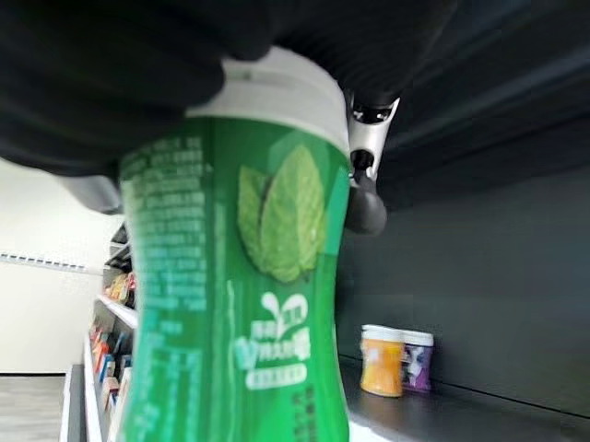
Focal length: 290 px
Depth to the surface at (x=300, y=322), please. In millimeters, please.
about 62 millimeters
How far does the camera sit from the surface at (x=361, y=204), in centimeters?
about 10.1 centimeters
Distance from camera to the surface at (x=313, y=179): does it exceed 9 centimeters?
no
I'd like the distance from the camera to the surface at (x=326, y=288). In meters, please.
about 0.069 meters
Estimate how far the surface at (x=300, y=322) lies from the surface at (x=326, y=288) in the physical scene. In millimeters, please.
about 11 millimeters
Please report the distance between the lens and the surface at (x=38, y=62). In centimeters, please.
about 4.5 centimeters
